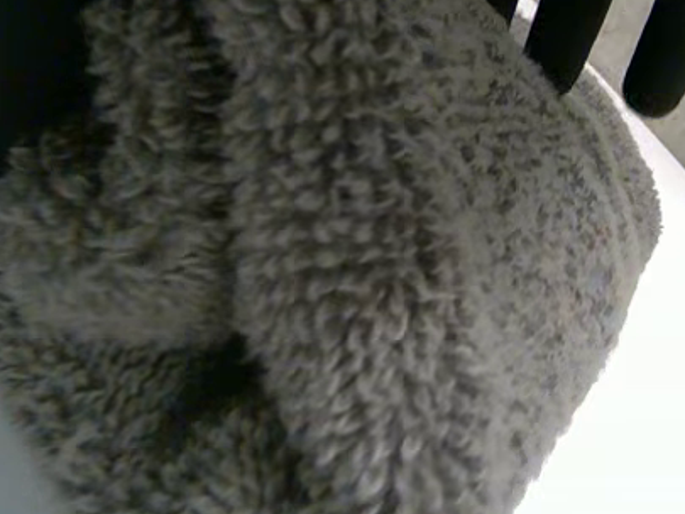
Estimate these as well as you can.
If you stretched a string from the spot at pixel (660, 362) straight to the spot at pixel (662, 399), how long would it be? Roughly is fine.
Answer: roughly 2 cm
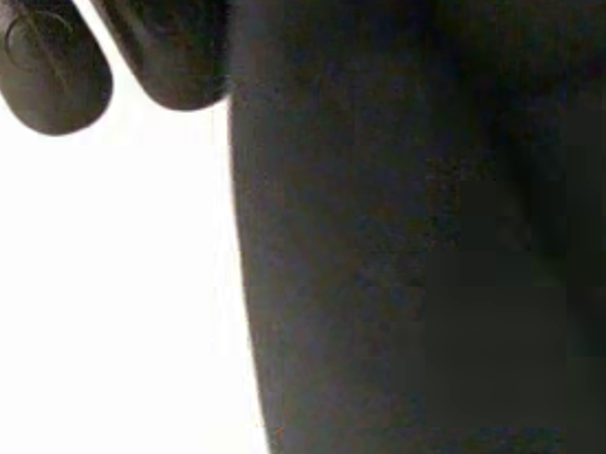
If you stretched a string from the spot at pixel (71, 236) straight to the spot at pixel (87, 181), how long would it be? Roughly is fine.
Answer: roughly 6 cm
